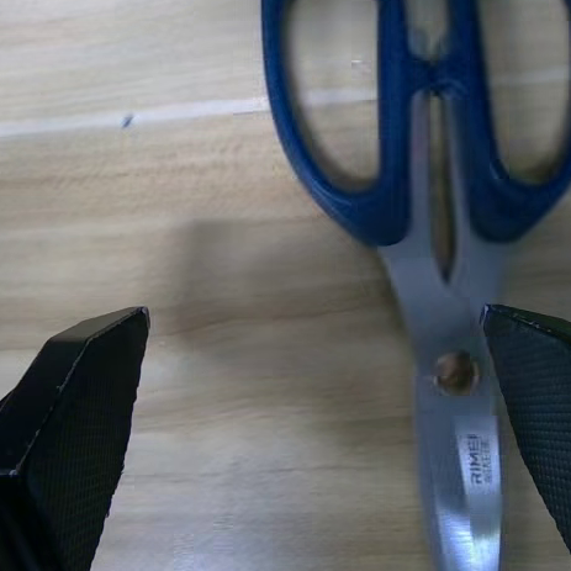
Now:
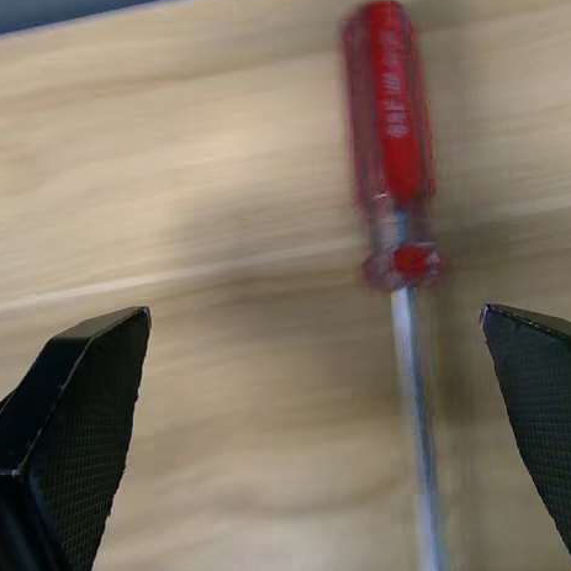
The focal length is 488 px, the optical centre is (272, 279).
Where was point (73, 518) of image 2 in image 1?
on the gripper
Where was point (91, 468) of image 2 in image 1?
on the gripper
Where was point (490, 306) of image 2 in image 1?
on the gripper
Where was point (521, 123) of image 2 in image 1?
[24, 38]
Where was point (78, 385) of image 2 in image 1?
on the gripper
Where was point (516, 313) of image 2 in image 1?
on the gripper
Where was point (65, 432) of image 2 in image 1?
on the gripper
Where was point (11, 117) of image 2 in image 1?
out of view
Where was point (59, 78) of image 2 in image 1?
out of view
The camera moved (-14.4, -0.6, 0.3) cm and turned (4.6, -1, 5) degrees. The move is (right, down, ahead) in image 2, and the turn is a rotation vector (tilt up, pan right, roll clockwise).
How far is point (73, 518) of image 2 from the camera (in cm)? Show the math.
Same point in image 1: it moves with the camera, so can't triangulate
Estimated depth ≈ 6.6 cm
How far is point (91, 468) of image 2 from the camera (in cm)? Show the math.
Same point in image 1: it moves with the camera, so can't triangulate
Estimated depth ≈ 7.0 cm
